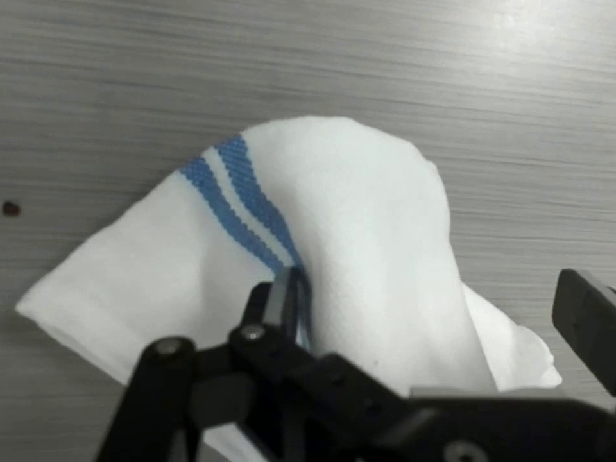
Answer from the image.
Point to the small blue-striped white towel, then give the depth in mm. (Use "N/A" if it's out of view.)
[367, 218], 162 mm

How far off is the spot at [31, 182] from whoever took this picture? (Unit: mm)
Approximately 175 mm

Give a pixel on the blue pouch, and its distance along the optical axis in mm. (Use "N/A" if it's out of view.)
N/A

